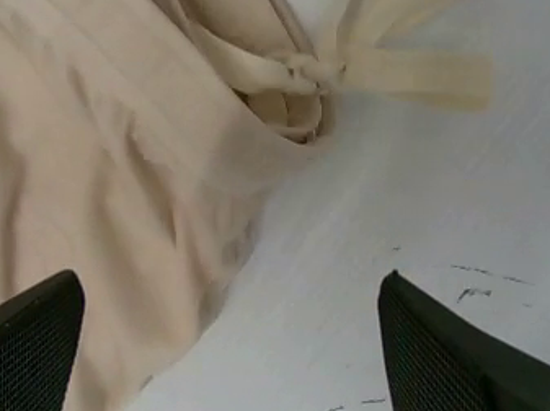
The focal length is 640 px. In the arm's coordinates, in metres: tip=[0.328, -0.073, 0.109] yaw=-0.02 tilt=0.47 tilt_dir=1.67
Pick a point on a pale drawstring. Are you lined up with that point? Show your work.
Pale drawstring: pixel (394, 0)
Going straight down, the gripper lands at: (254, 160)
Error right in the picture ≈ 0.049 m
Error up in the picture ≈ 0.054 m
Picture right, in the arm's axes = (cos(yaw), sin(yaw)) = (cos(-0.02), sin(-0.02)) = (1.000, -0.020)
Picture up, in the arm's axes = (-sin(yaw), cos(yaw)) = (0.020, 1.000)
Move = error right × picture right + error up × picture up = 0.049 × (1.000, -0.020) + 0.054 × (0.020, 1.000) = (0.050, 0.053) m
Goal = tip + move = (0.328, -0.073) + (0.050, 0.053) = (0.378, -0.020) m
Length of the move = √(0.050² + 0.053²) = 0.073 m
Lined up (within 0.02 m)? 0.073 ≥ 0.02, so no
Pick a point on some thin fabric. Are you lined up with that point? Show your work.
Thin fabric: pixel (67, 75)
Going straight down, the gripper lands at: (254, 160)
Error right in the picture ≈ -0.071 m
Error up in the picture ≈ 0.027 m
Picture right, in the arm's axes = (cos(yaw), sin(yaw)) = (cos(-0.02), sin(-0.02)) = (1.000, -0.020)
Picture up, in the arm's axes = (-sin(yaw), cos(yaw)) = (0.020, 1.000)
Move = error right × picture right + error up × picture up = -0.071 × (1.000, -0.020) + 0.027 × (0.020, 1.000) = (-0.070, 0.028) m
Goal = tip + move = (0.328, -0.073) + (-0.070, 0.028) = (0.258, -0.045) m
Length of the move = √((-0.070)² + 0.028²) = 0.075 m
Lined up (within 0.02 m)? 0.075 ≥ 0.02, so no
